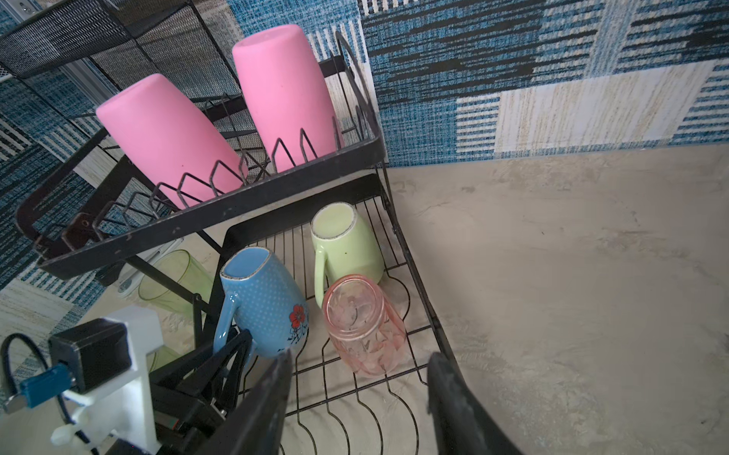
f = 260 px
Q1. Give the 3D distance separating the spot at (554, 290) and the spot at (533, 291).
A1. about 23 mm

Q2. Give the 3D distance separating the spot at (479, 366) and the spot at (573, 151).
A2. about 417 mm

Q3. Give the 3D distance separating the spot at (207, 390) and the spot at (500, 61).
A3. about 542 mm

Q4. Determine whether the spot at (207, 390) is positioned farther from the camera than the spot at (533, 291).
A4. no

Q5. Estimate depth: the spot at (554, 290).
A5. about 327 mm

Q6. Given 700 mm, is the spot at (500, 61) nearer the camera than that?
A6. yes

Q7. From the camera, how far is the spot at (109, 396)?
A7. about 168 mm

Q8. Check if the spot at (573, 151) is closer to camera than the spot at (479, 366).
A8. no

